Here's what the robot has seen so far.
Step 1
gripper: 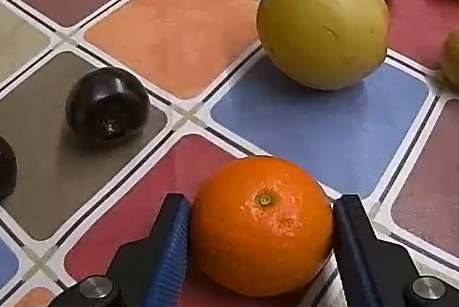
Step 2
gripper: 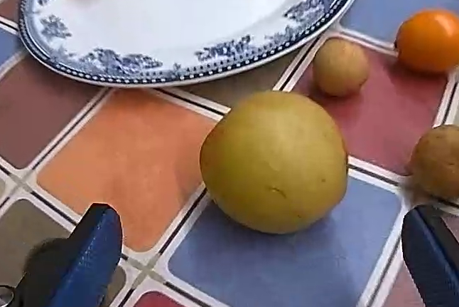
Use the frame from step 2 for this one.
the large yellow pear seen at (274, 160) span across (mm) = 47
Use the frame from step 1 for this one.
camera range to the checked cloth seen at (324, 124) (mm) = 164
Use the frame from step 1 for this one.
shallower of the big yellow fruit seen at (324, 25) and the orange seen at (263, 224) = orange
